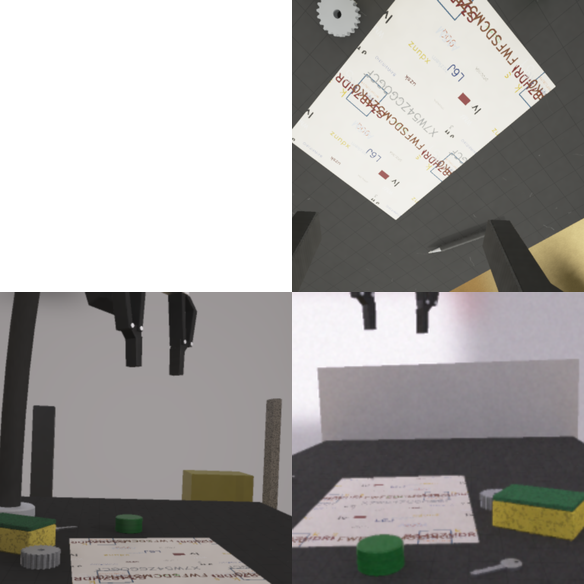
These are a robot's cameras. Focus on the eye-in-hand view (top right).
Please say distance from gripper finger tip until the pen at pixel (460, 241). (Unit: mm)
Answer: 332 millimeters.
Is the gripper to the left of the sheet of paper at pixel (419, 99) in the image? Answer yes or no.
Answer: Yes.
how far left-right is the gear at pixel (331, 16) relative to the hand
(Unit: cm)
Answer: Left 8.3 centimeters.
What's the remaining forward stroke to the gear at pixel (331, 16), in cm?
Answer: 21.0 centimeters.
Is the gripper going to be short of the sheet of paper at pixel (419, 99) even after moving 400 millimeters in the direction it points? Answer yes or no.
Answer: No.
